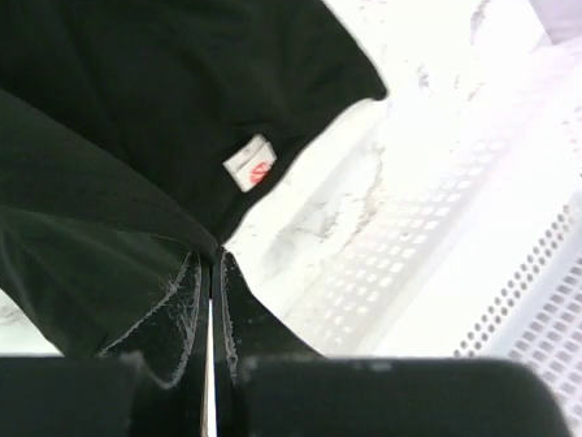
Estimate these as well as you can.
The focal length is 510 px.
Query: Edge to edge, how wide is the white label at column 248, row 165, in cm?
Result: 2.3 cm
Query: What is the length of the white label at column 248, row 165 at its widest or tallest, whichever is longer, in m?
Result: 0.032 m
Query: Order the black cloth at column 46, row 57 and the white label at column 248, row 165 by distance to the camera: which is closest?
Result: The black cloth
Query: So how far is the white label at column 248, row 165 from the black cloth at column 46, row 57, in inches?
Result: 5.2 in
